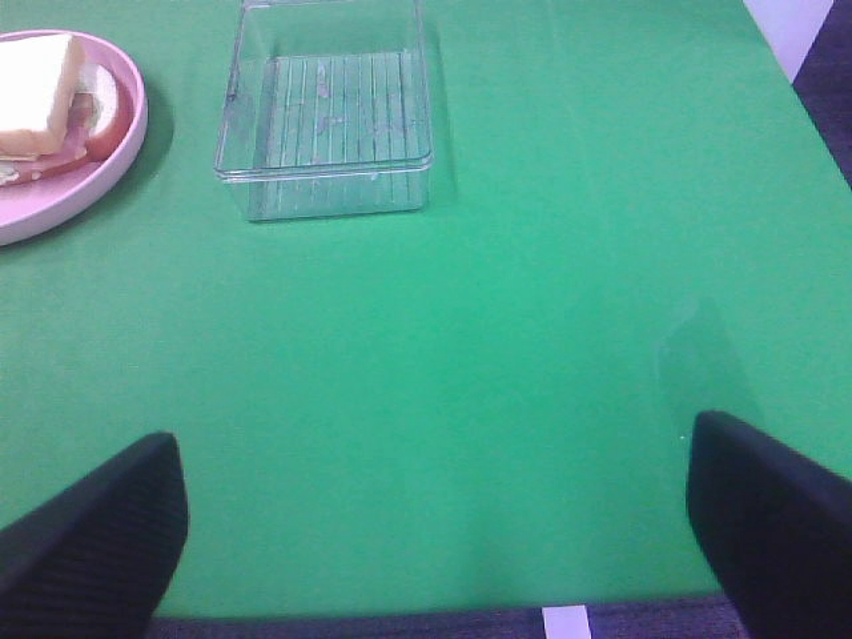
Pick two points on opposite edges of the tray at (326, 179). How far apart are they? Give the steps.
True span ≈ 14.2 cm
Edge pixels: (224, 111), (431, 111)
Span in the image = 431 − 224 = 207 px
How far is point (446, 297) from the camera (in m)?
0.399
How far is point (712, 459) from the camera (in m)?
0.111
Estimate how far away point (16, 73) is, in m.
0.469
